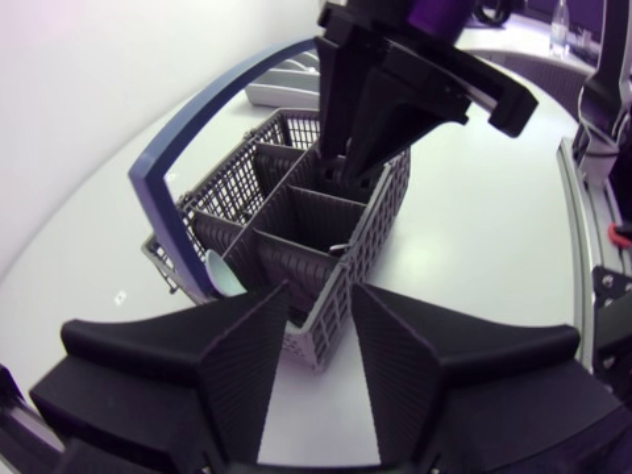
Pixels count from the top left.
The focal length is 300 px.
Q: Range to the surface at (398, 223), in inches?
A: 13.5 inches
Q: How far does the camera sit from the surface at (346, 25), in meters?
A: 0.138 meters
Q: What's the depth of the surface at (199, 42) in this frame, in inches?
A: 26.5 inches
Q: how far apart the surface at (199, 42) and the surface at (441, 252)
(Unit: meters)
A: 0.823 meters
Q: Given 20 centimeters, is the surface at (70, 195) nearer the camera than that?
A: no
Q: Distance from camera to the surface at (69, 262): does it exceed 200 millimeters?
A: yes
